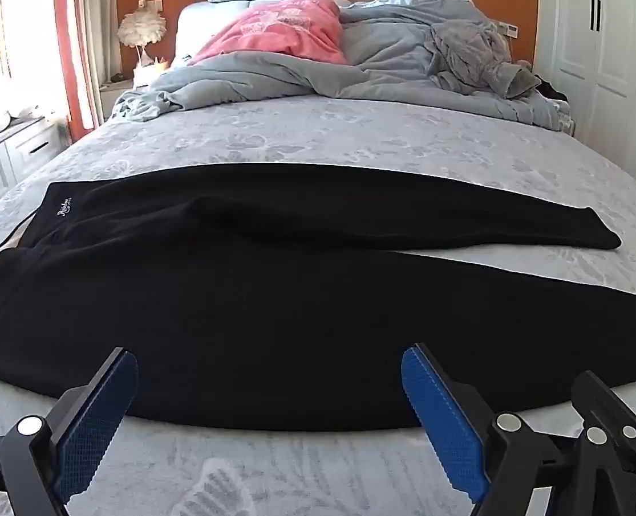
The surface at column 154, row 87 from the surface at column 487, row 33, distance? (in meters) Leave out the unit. 1.356
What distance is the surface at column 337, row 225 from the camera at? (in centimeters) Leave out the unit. 37.8
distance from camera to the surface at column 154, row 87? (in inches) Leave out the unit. 38.3
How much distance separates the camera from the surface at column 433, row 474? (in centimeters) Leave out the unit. 19.1
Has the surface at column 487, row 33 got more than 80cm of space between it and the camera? Yes
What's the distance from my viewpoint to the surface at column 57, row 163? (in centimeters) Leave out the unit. 57.8
